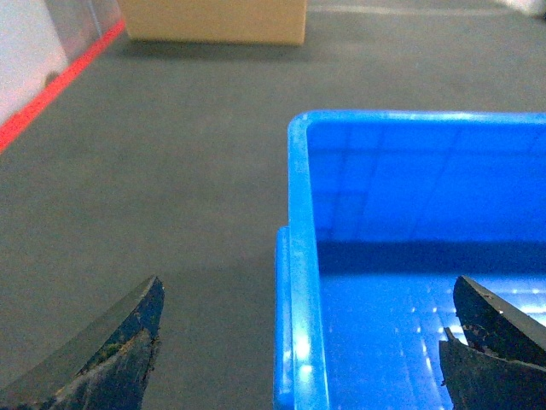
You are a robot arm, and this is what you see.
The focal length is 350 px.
(1) Find the depth of the point at (133, 238).
a: 425 millimeters
b: 1711 millimeters
c: 852 millimeters
Solution: a
(2) If I'm looking through this camera, how far away is the point at (166, 283)?
a: 374 millimeters
b: 1011 millimeters
c: 227 millimeters
d: 615 millimeters
Solution: a
(3) How much distance separates the camera from the point at (222, 173)?
a: 523 millimeters
b: 262 millimeters
Solution: a
